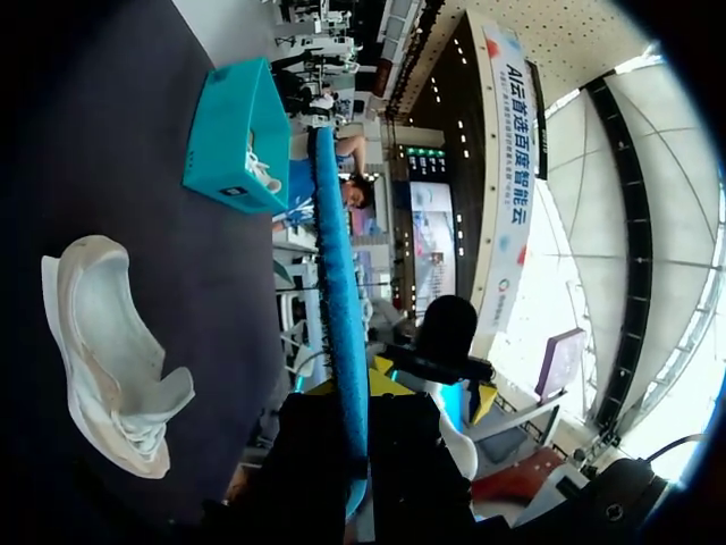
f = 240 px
[request] closest to cam between the spot at pixel 548,173 and the spot at pixel 440,366? Reply in plain English.
[reply] The spot at pixel 440,366 is nearer the lens.
[request] How far away from the viewer does the spot at pixel 535,298 sit? Reply in plain English.
[reply] It's about 16.6 feet away.
[request] How far away from the viewer does the spot at pixel 183,251 sit? Reply in plain English.
[reply] I'd say 1.2 feet.
[request] does the camera sit more than 1.1 feet from the spot at pixel 284,176
[reply] Yep.
[request] Find the distance between the spot at pixel 302,320 and the camera. Reply in plain English.
[reply] That's 11.3 feet.
[request] Straight-line distance, the spot at pixel 548,173 to the spot at pixel 440,366? Reply in plain English.
[reply] Approximately 23.5 feet.
[request] please estimate depth for the spot at pixel 533,294
Reply in plain English.
[reply] Estimated at 16.9 feet.
